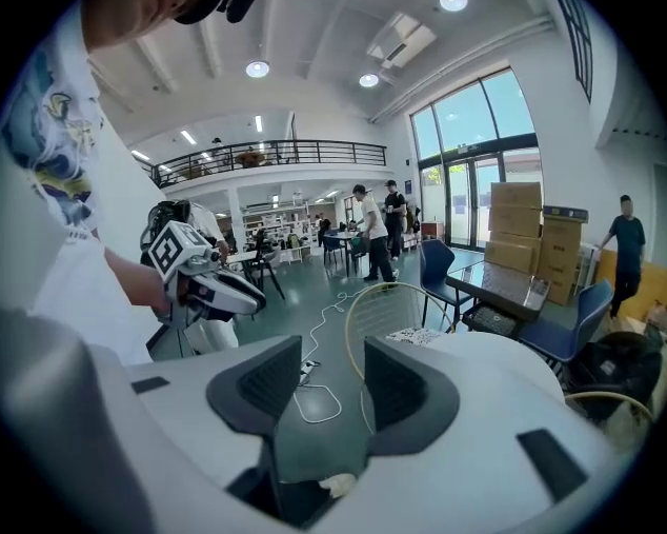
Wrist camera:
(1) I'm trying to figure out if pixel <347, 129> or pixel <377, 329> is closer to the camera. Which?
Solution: Pixel <377, 329> is closer to the camera.
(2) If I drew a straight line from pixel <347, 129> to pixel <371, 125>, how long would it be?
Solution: ~1.05 m
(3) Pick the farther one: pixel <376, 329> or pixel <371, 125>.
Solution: Pixel <371, 125>, I'd say.
